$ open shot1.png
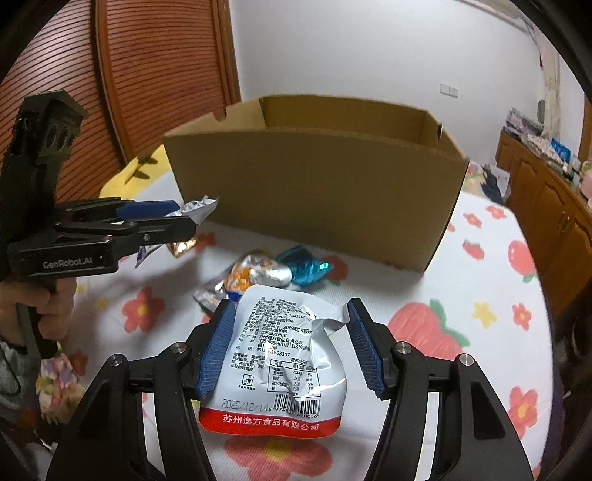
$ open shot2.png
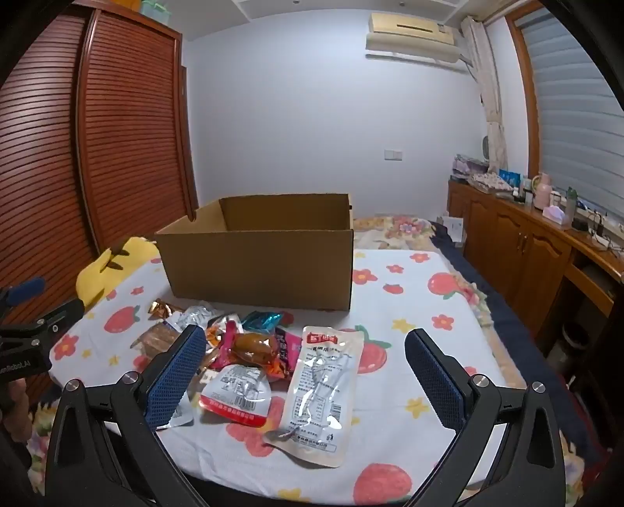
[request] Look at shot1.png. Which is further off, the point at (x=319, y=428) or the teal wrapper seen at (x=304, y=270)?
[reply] the teal wrapper seen at (x=304, y=270)
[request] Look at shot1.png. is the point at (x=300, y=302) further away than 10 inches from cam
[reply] no
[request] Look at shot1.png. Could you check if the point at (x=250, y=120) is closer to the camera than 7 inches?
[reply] no
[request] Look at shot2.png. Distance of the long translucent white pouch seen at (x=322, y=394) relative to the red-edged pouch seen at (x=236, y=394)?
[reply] 3.2 inches
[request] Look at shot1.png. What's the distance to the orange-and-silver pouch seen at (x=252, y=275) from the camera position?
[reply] 7.6 inches
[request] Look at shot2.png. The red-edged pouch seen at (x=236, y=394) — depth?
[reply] 7.6 inches
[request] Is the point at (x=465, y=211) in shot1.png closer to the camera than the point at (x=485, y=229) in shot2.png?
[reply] yes
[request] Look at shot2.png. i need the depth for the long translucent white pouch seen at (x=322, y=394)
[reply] 7.8 inches
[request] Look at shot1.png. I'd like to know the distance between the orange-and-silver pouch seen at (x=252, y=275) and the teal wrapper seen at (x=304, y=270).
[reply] 1.8 inches
